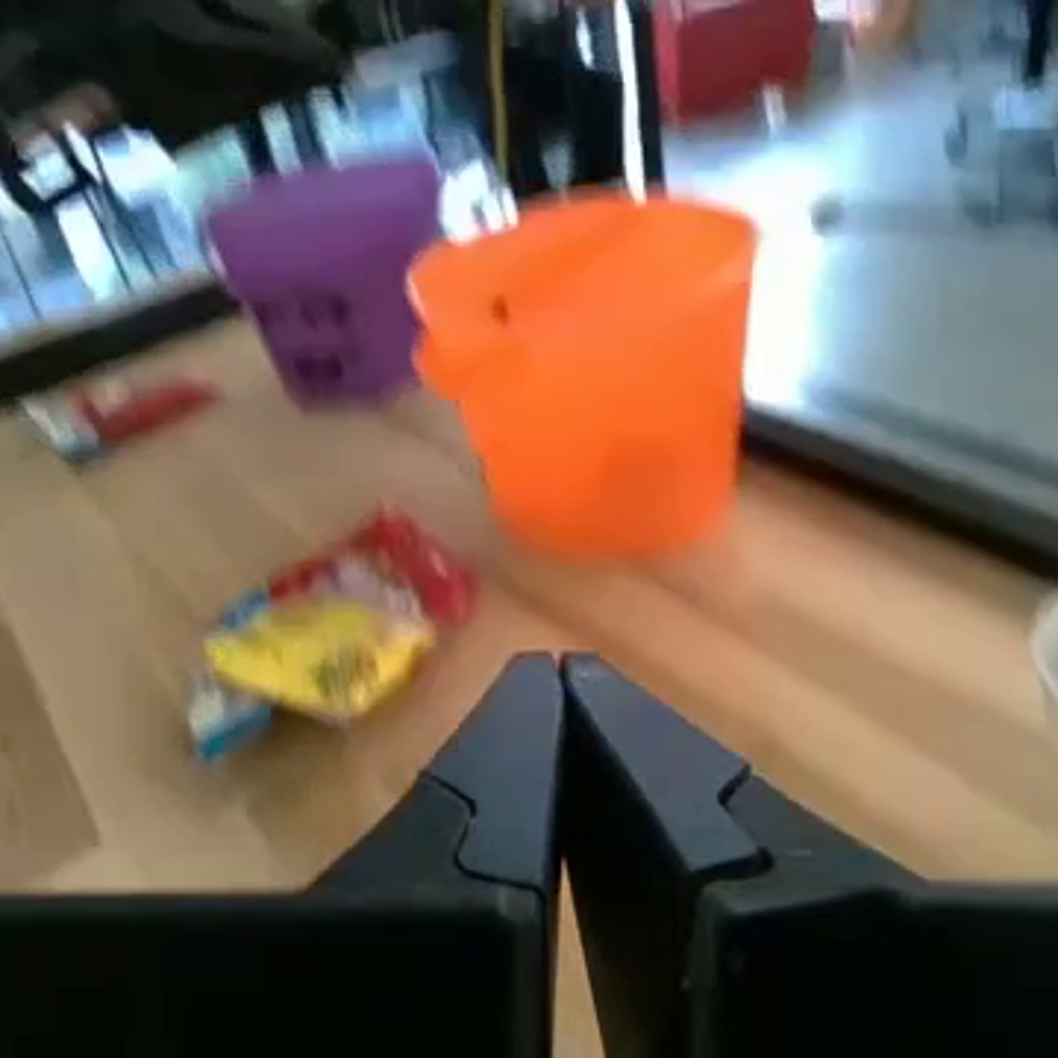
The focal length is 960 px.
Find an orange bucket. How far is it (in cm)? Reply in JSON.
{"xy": [618, 354], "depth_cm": 33.8}
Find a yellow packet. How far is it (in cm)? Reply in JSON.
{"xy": [324, 650], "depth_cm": 35.5}
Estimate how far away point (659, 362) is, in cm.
34.5
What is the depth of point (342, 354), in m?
0.561
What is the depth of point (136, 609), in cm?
44.2
